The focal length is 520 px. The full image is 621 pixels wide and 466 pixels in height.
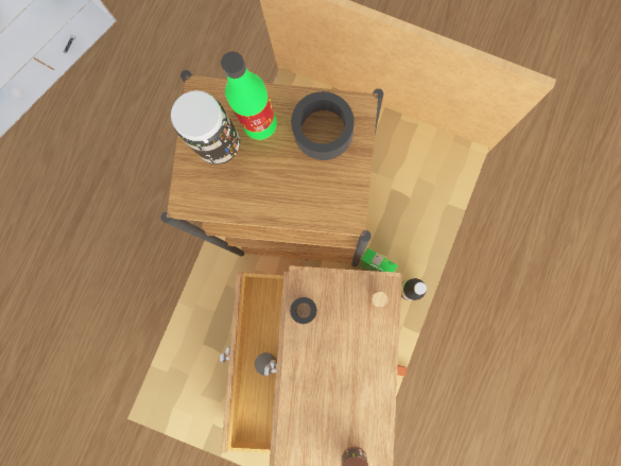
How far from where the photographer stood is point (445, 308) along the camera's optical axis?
220.1 cm

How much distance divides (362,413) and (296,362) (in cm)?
17.5

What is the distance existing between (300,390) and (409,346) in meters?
0.519

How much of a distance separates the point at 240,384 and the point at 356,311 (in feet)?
1.408

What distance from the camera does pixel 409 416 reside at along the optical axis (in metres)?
2.151

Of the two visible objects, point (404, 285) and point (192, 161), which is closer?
point (192, 161)

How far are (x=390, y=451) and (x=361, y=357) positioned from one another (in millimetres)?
203

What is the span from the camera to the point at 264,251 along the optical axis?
155.7cm

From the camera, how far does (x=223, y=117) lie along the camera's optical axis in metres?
0.790

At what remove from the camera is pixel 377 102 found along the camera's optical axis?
2.980 ft

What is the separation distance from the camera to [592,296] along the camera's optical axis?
7.119 feet

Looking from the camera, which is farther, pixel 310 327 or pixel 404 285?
pixel 404 285

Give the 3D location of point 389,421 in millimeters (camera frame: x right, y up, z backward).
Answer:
(165, -398, -1074)

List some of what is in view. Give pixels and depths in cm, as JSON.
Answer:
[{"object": "jar", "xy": [205, 127], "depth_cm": 77.1}, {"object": "bottle", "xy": [413, 289], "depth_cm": 132.8}]

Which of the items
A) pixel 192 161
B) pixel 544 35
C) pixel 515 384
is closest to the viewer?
pixel 192 161

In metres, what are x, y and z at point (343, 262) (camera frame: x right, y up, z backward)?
(0.099, -0.090, -1.547)

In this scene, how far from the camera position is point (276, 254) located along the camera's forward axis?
1554mm

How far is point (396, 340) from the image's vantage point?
109.5 cm
